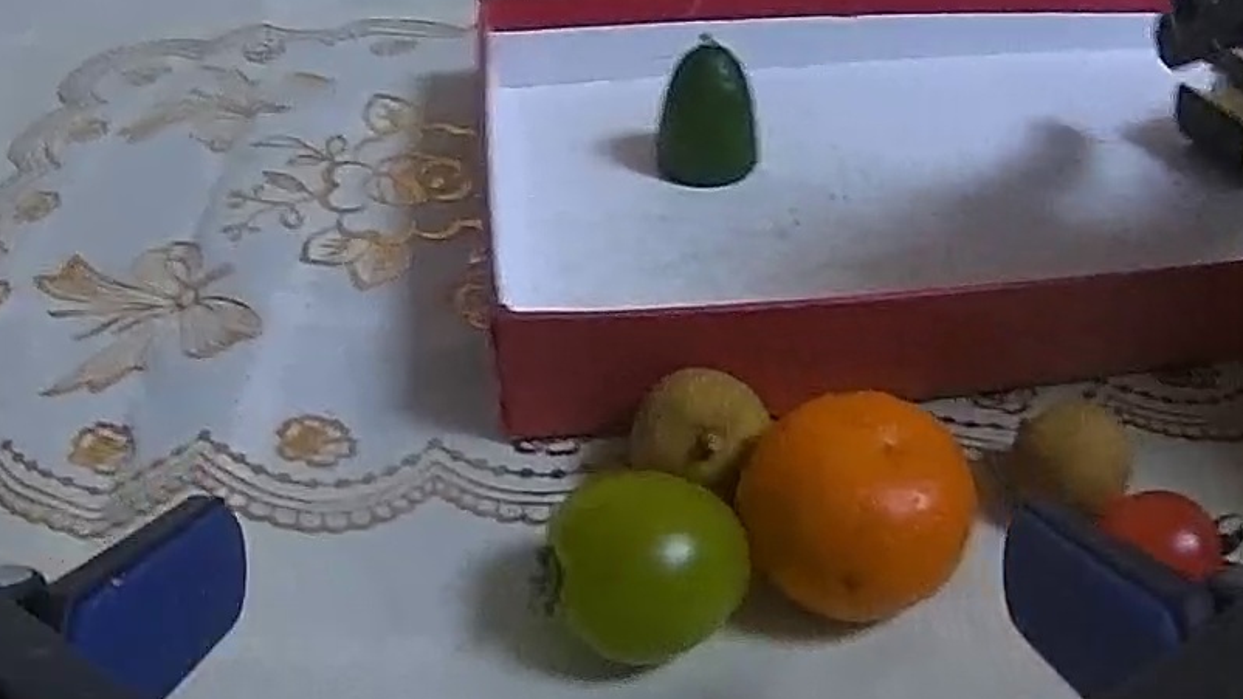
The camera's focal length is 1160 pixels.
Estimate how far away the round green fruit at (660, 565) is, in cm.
20.3
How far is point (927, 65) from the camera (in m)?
0.406
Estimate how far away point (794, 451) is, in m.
0.199
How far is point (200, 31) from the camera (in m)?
0.455
